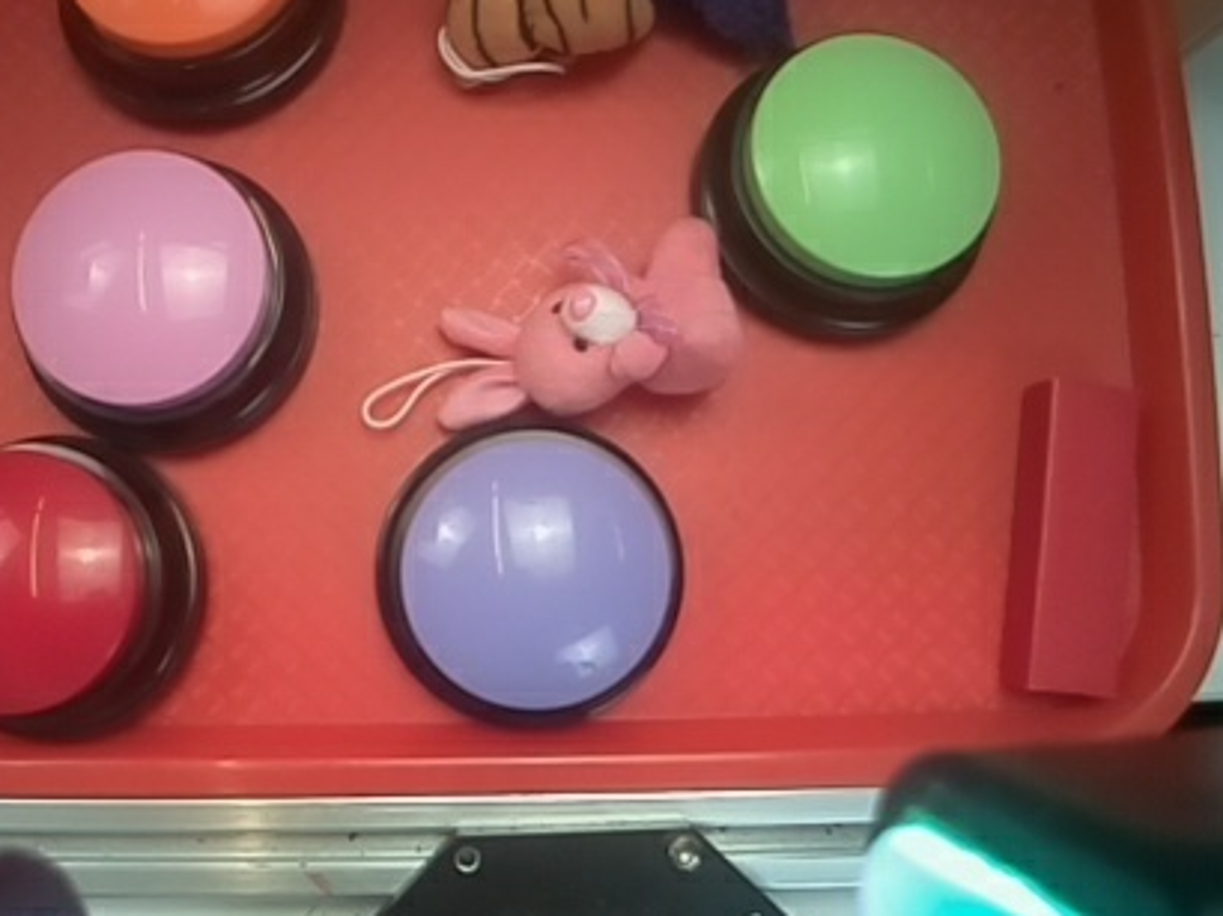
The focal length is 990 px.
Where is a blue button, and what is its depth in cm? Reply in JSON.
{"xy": [529, 568], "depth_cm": 25.7}
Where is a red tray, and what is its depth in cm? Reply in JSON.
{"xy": [890, 642], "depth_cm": 29.2}
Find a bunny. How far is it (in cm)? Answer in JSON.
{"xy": [610, 344], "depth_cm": 26.1}
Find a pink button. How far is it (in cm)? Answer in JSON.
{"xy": [147, 287], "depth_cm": 26.3}
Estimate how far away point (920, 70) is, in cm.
26.3
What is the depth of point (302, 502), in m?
0.292
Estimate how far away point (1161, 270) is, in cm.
28.9
